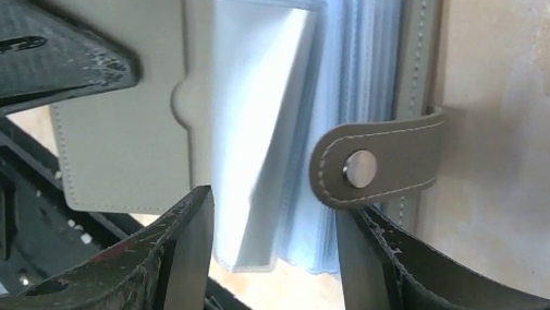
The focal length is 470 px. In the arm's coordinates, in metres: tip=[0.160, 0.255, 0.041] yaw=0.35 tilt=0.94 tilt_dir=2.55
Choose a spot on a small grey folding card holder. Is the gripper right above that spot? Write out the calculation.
Small grey folding card holder: at (134, 136)
Spot straight below the gripper: (295, 187)
Error right in the image ≈ -0.078 m
Error up in the image ≈ 0.009 m
Image right, in the arm's axes = (cos(yaw), sin(yaw)) = (cos(0.35), sin(0.35)) = (0.939, 0.343)
Image up, in the arm's axes = (-sin(yaw), cos(yaw)) = (-0.343, 0.939)
Move = error right * image right + error up * image up = -0.078 * (0.939, 0.343) + 0.009 * (-0.343, 0.939) = (-0.076, -0.018) m
Goal = tip + move = (0.160, 0.255) + (-0.076, -0.018) = (0.084, 0.237) m
Distance to move = sqrt((-0.076)^2 + (-0.018)^2) = 0.078 m
Lined up (within 0.02 m)? 0.078 >= 0.02, so no
